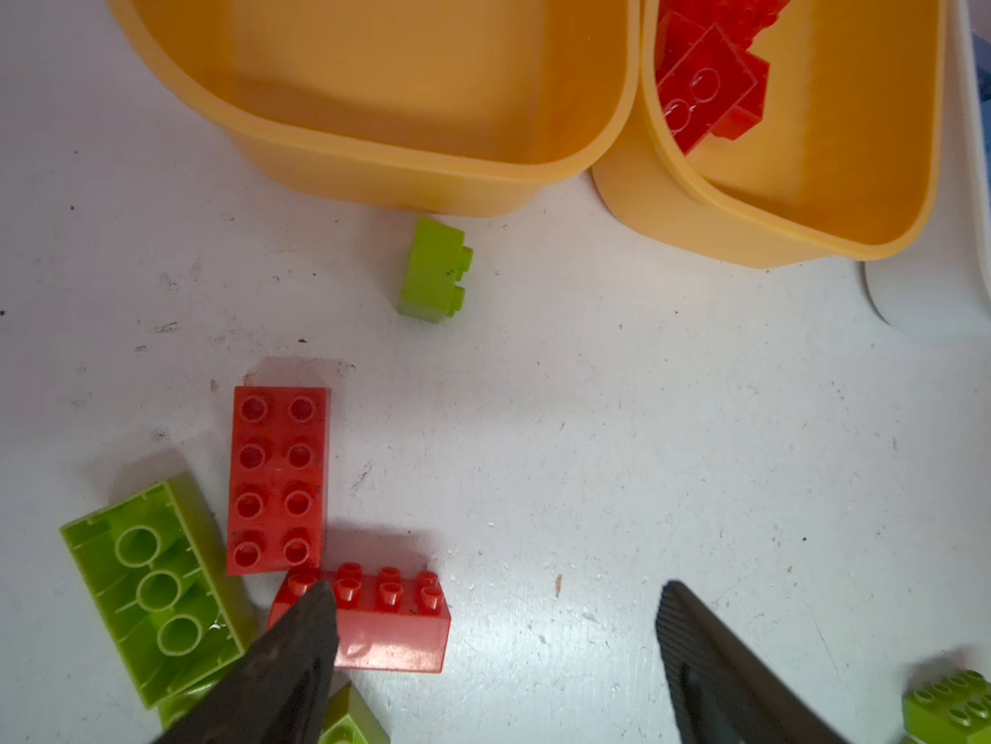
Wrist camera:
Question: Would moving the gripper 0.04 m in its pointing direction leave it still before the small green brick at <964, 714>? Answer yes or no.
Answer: Yes

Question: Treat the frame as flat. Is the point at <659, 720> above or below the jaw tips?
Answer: The point at <659, 720> appears below the jaw tips in the frame.

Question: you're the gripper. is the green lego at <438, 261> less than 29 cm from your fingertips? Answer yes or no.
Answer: Yes

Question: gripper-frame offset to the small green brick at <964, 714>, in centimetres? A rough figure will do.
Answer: It's 27 cm to the right, 19 cm down and 7 cm forward in the gripper's frame.

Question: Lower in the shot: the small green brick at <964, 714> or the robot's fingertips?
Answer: The small green brick at <964, 714> is lower in the shot.

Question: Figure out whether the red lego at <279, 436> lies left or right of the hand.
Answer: The red lego at <279, 436>? left.

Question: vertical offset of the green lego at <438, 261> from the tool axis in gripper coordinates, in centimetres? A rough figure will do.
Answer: The up/down move of the end effector in its own frame that lines it up with the green lego at <438, 261> is 5 cm up.

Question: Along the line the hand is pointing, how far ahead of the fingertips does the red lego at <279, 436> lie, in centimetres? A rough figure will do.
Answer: Approximately 7 cm.

